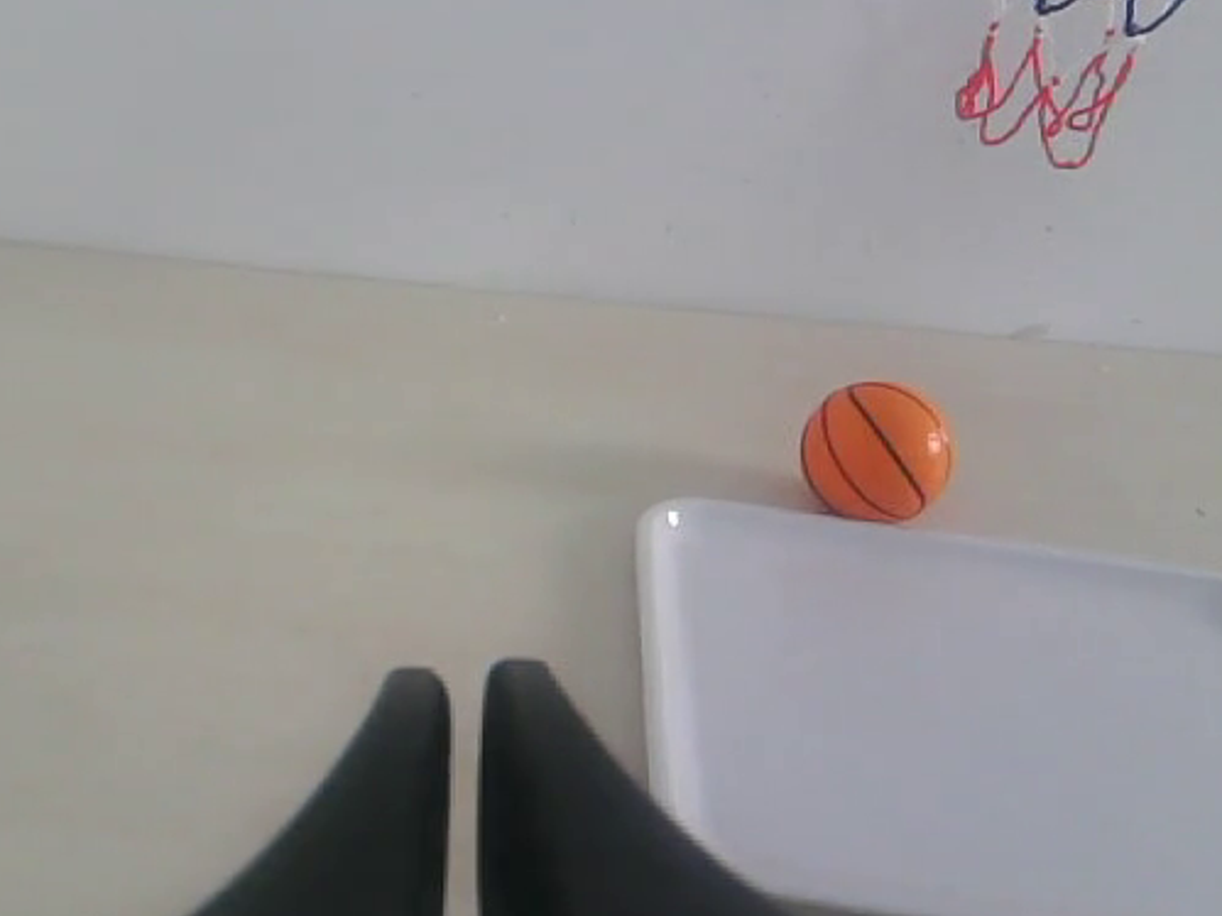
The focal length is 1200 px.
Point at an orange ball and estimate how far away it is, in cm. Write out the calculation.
Position in the image: (875, 442)
Edge pixels: (876, 383), (876, 520)
Size in pixels = 520 - 383 = 137 px
Physical size ≈ 5.8 cm
Depth = focal length × physical size / size in pixels = 1200 × 5.8 / 137 = 50.8 cm
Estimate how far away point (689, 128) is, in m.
0.644
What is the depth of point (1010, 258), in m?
0.684
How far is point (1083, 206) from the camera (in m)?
0.665
